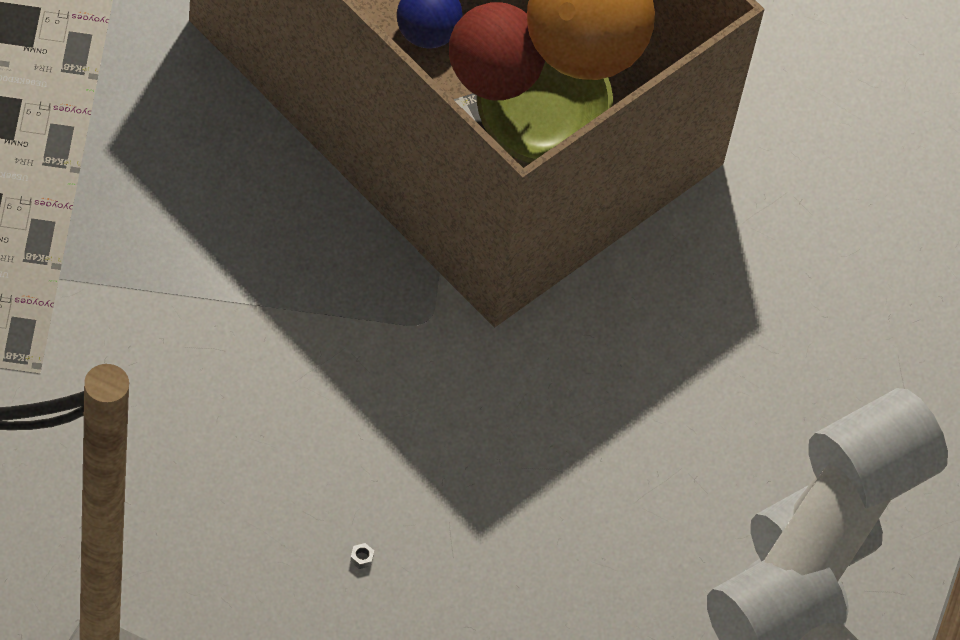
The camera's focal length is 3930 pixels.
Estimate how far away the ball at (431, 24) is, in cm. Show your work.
Physical size ≈ 3.7 cm
Endpoints: (398, 24), (455, 24)
Apparent size = 455 - 398 = 57 px
Depth = focal length * physical size / apparent size = 3930 * 3.7 / 57 = 255.1 cm
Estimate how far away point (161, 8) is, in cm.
256.2
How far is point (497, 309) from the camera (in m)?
2.440
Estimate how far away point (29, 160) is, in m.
2.490
